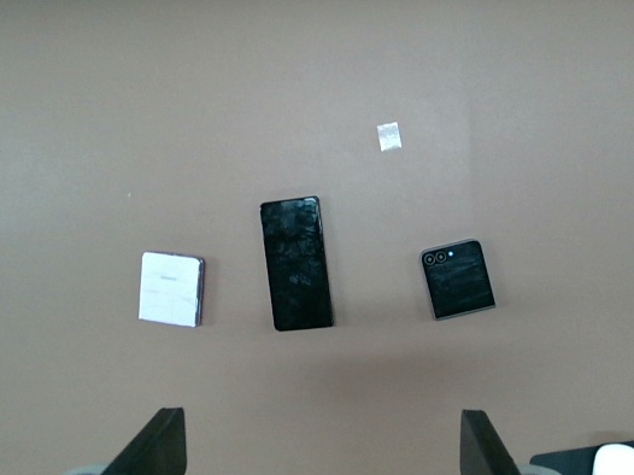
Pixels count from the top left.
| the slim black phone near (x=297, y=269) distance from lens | 561 mm |
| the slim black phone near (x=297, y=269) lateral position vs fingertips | 58 mm to the left |
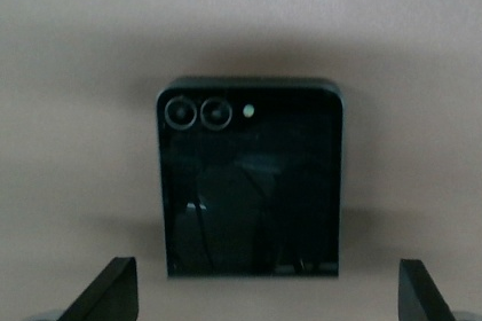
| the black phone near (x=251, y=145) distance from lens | 163 mm |
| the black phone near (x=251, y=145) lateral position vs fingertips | 6 mm to the left |
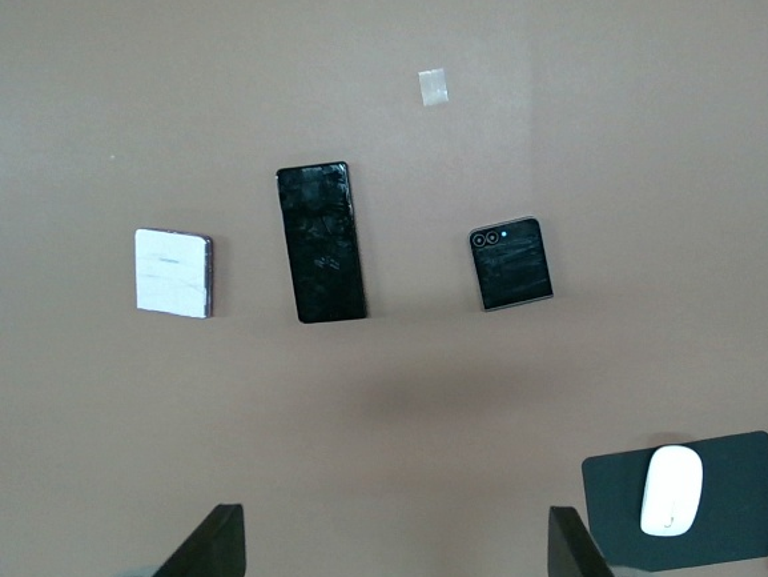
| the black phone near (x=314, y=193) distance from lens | 506 mm |
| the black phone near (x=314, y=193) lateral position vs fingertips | 103 mm to the left |
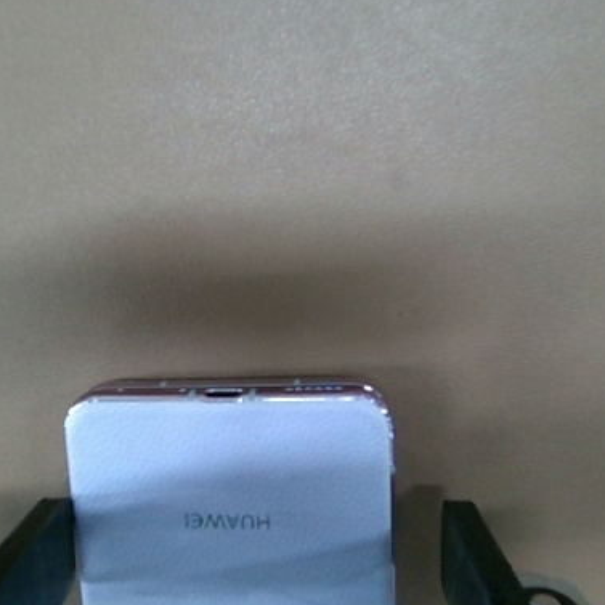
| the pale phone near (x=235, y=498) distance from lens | 139 mm |
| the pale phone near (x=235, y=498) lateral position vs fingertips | 4 mm to the left |
